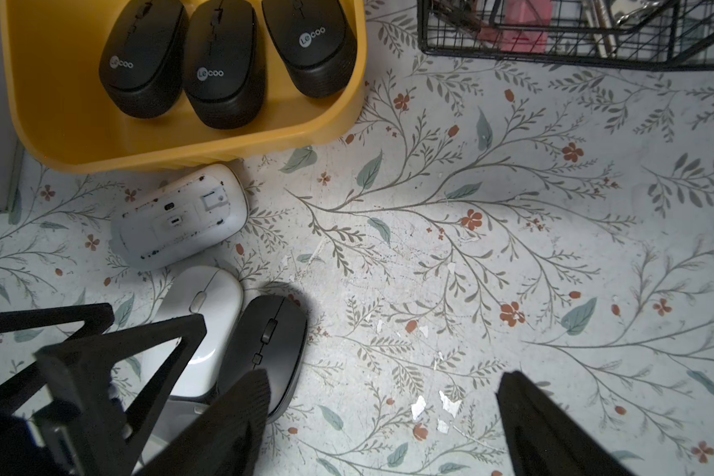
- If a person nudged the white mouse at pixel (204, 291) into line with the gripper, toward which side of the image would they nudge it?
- Right
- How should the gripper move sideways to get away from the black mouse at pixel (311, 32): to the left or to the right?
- Right
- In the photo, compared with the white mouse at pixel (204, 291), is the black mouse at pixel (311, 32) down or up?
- Up
